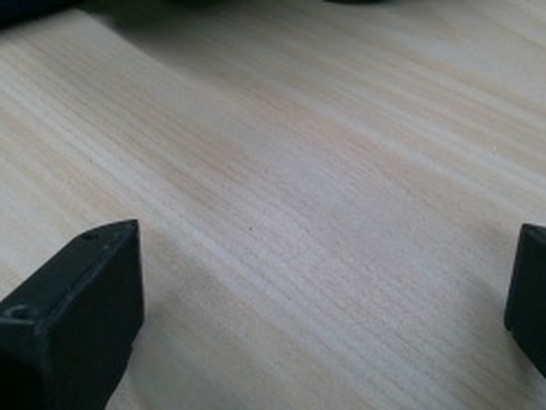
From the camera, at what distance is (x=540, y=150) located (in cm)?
12.6

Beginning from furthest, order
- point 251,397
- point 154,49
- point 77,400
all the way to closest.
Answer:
point 154,49, point 251,397, point 77,400

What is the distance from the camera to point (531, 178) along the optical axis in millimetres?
122

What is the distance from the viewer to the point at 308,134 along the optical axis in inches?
5.08

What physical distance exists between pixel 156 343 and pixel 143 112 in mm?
64

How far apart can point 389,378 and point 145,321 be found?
0.054 meters

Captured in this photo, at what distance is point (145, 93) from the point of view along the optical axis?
0.137m

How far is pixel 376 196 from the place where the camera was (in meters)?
0.119

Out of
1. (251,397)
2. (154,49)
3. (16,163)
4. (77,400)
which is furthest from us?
(154,49)

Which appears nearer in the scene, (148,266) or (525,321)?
(525,321)

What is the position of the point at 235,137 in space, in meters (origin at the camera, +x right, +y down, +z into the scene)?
(-0.010, -0.018, 0.129)

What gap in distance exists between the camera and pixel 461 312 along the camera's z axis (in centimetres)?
10.5

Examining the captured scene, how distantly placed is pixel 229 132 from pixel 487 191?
6.9 cm

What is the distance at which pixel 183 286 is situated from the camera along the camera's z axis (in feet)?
0.356

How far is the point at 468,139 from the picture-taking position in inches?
5.03

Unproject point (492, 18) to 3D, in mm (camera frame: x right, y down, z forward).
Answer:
(70, -59, 151)

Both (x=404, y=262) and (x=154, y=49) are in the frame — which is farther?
(x=154, y=49)

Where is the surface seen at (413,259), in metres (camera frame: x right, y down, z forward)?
(0.033, 0.013, 0.111)

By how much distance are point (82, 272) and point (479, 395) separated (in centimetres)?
8.0

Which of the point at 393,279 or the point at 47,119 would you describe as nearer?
the point at 393,279

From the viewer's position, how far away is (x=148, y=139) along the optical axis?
12.9 cm

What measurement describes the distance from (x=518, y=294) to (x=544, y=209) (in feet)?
0.139

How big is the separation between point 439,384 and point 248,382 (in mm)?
39
